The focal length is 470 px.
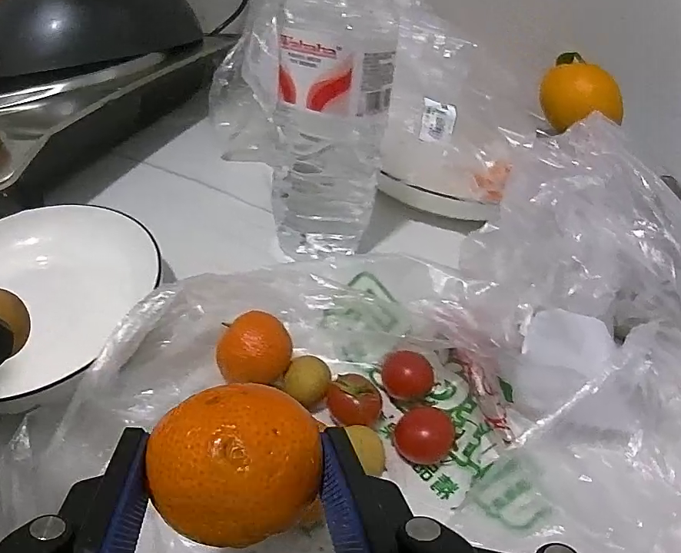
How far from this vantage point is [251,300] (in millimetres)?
247

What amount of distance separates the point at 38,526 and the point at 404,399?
193 mm

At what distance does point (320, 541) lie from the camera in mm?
181

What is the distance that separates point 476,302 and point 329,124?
127mm

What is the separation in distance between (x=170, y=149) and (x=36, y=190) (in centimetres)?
15.4

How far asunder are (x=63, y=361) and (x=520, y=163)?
0.896 feet

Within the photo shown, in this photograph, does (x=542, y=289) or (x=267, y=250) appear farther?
(x=267, y=250)

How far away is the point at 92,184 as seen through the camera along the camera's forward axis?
0.381 metres

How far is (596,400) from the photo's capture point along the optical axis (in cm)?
20.2

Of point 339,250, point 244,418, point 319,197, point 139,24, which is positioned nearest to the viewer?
point 244,418

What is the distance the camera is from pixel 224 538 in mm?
91

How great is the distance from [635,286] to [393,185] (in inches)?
8.26

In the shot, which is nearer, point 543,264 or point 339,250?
point 543,264

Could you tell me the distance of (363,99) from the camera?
25.4 centimetres

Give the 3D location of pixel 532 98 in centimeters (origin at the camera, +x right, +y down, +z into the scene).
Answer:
(25.3, -22.4, 53.8)

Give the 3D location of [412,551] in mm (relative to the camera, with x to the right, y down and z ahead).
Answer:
(15, 46, 72)

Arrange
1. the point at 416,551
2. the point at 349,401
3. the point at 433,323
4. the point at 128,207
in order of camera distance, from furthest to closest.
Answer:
the point at 128,207 > the point at 433,323 > the point at 349,401 > the point at 416,551

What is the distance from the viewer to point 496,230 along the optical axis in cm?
24.7

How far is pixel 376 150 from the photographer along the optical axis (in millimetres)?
288

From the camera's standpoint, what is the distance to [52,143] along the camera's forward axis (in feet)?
1.017

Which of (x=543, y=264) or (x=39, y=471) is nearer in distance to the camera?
(x=39, y=471)

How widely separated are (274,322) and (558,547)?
0.174 meters

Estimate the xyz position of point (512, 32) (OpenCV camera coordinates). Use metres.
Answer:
(0.225, -0.295, 0.499)
